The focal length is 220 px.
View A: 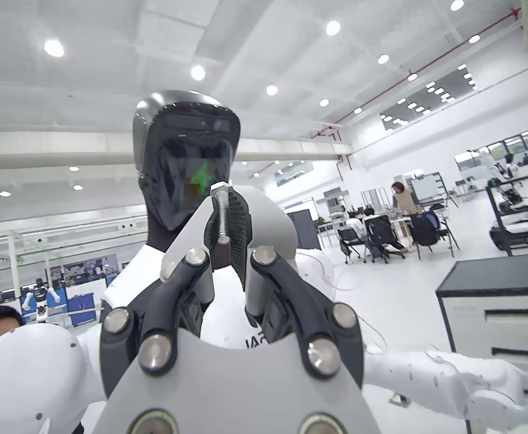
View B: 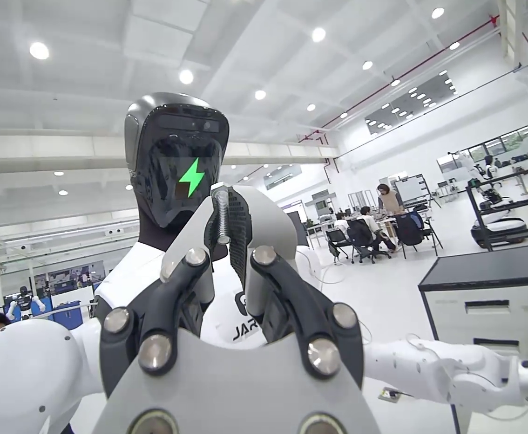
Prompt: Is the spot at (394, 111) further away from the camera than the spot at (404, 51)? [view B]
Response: Yes

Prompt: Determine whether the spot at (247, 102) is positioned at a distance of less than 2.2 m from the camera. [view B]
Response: No

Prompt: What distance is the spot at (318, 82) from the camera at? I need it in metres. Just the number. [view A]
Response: 4.12

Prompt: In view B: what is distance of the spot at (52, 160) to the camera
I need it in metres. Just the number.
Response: 3.09

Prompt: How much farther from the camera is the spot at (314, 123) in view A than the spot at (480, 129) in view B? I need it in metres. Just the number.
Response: 1.36

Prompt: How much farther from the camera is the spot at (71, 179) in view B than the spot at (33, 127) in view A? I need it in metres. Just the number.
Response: 0.96

